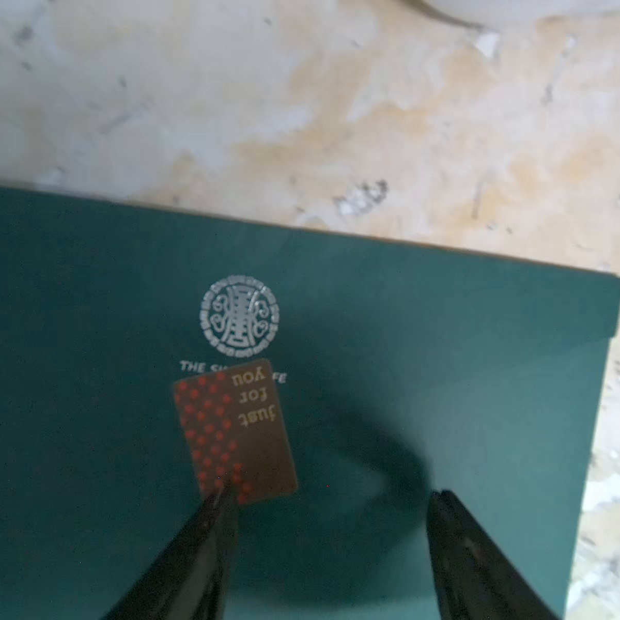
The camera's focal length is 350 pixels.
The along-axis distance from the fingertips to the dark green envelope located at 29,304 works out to 0.015 m.
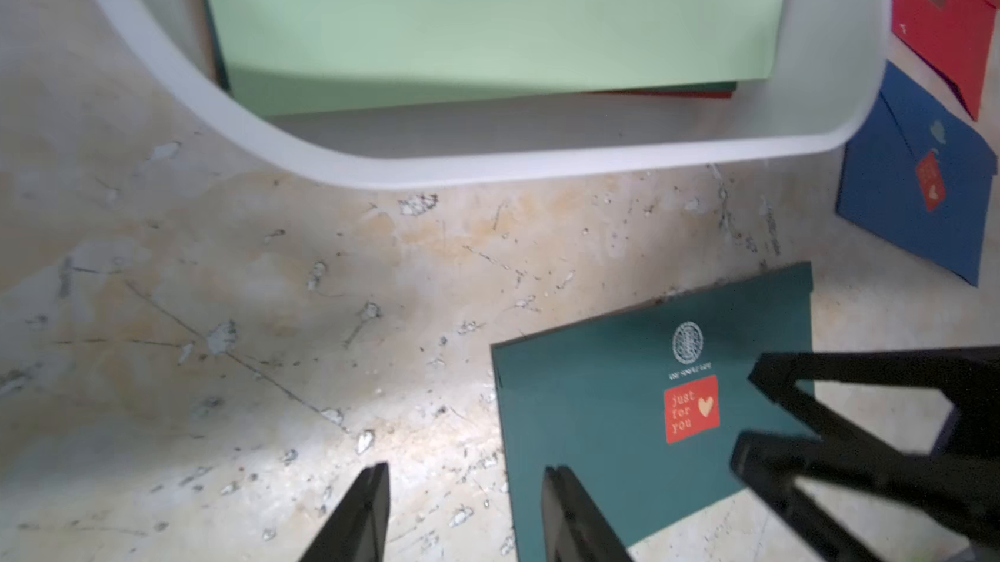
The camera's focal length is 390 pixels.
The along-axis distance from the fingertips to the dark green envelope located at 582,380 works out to 0.076 m.
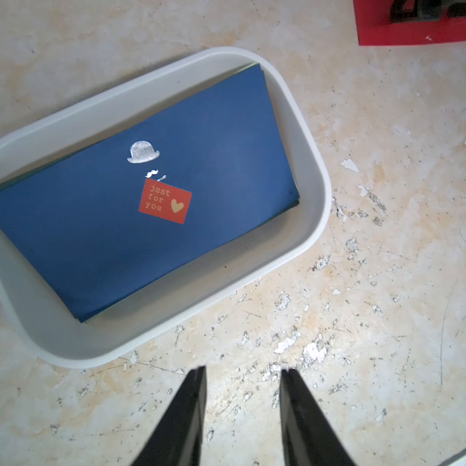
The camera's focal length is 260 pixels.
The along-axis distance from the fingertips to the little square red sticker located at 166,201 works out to 0.133 m.
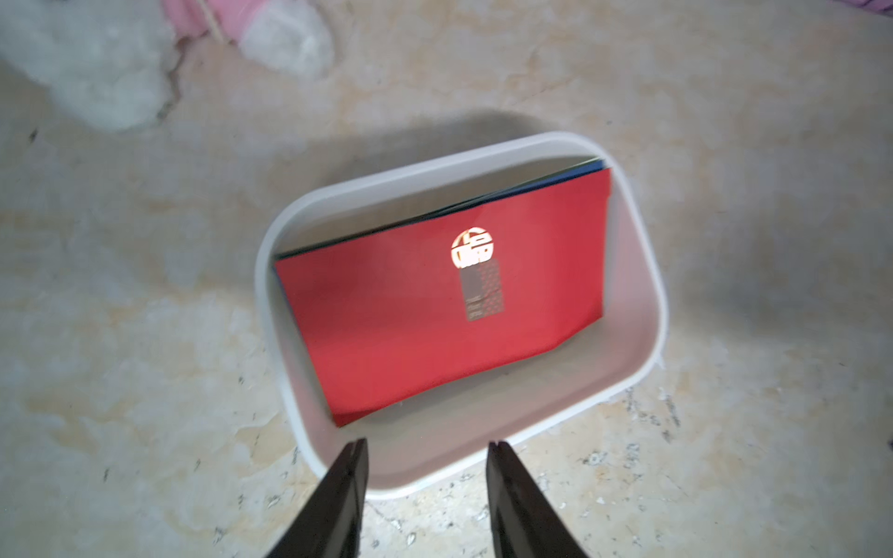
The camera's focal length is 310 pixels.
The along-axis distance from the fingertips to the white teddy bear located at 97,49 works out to 0.158 m.
